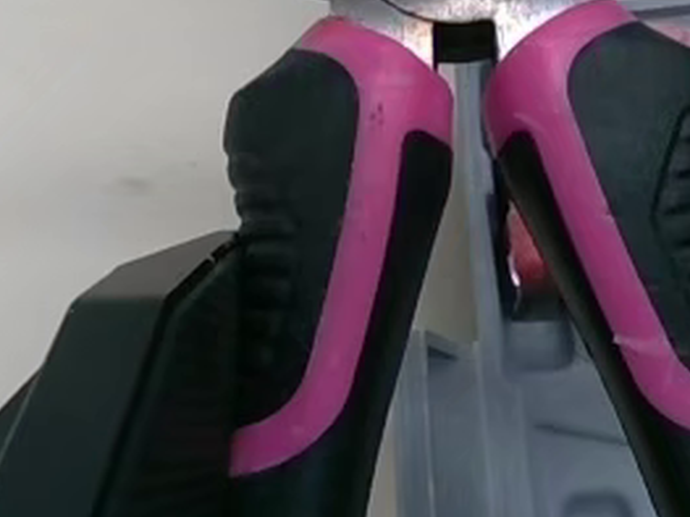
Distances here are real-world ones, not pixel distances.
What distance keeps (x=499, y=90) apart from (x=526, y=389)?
117 millimetres

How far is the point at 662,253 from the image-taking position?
83 mm

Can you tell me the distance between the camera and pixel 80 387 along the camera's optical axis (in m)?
0.069

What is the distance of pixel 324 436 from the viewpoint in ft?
0.275

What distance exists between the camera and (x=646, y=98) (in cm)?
8.9

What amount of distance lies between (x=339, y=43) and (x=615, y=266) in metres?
0.034

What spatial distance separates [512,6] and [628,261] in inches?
1.23

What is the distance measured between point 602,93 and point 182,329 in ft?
0.139

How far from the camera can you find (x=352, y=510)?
8.5 centimetres

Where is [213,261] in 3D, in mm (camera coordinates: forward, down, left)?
(87, 0, 11)

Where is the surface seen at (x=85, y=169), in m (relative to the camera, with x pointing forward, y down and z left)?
(0.261, -0.022, 0.065)

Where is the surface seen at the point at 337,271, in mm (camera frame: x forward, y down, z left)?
(88, 1, 1)

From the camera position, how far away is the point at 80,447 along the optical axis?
0.212ft

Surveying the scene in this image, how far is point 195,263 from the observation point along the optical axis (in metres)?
0.085

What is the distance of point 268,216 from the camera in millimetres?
91

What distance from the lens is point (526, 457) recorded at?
197 millimetres
